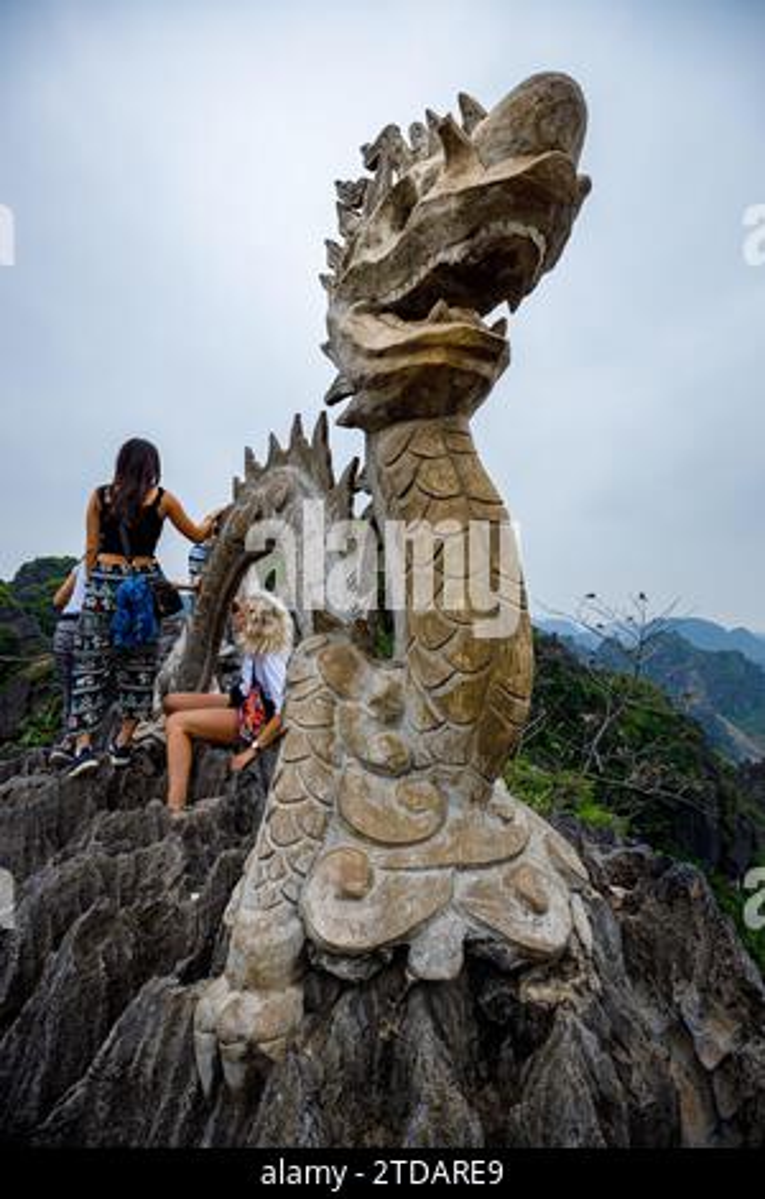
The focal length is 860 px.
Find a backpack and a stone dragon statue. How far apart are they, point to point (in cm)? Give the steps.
Backpack: pixel (133, 613), depth ≈ 424.8 cm
Stone dragon statue: pixel (447, 672), depth ≈ 264.0 cm
Offset in the image plane ≈ 143.8 cm
Depth offset = 424.8 − 264.0 = 160.8 cm
Straight-line distance = √(offset in the image plane² + depth offset²) = √(143.8² + 160.8²) = 215.7 cm
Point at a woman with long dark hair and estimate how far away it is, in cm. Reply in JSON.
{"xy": [105, 572], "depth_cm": 423.8}
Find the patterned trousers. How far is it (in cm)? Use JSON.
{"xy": [108, 662], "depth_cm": 444.8}
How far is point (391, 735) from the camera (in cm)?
268.6
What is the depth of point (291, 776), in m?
2.687
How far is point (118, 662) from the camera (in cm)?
447.3
